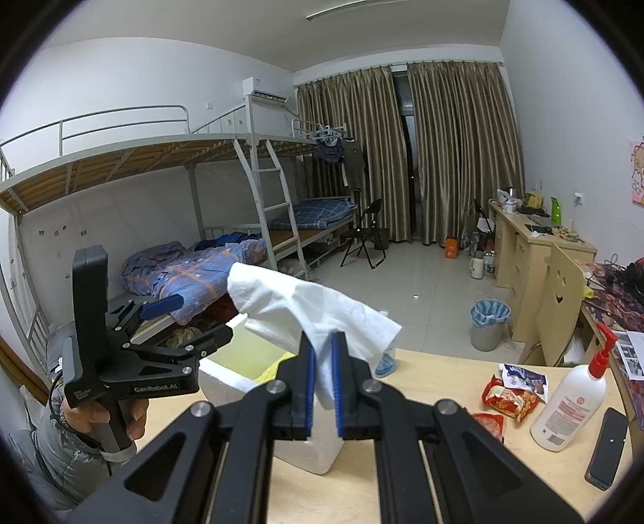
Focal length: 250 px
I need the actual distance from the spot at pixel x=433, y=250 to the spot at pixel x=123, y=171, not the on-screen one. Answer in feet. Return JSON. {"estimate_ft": 11.8}
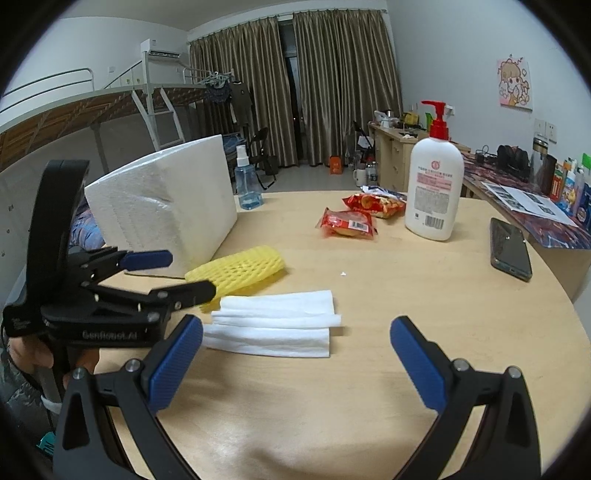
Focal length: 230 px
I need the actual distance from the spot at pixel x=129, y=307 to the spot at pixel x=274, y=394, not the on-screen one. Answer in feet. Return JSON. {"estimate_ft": 0.4}
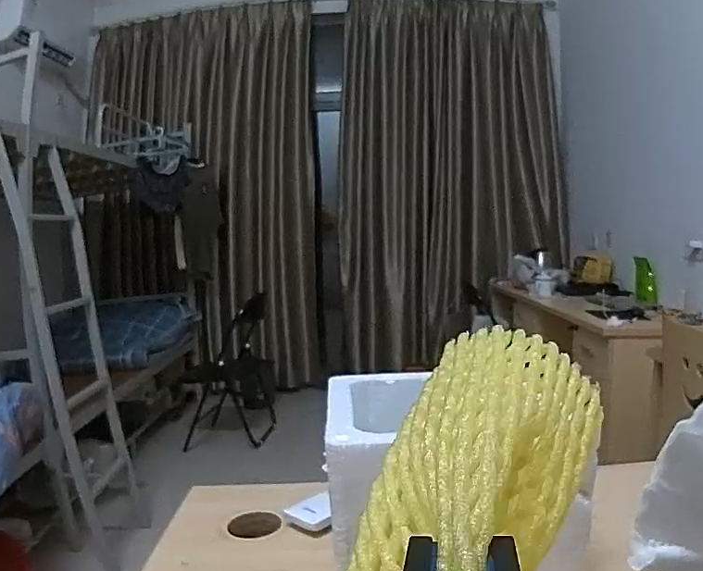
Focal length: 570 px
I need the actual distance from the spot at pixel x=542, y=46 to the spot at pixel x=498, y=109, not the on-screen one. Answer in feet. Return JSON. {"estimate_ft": 2.0}
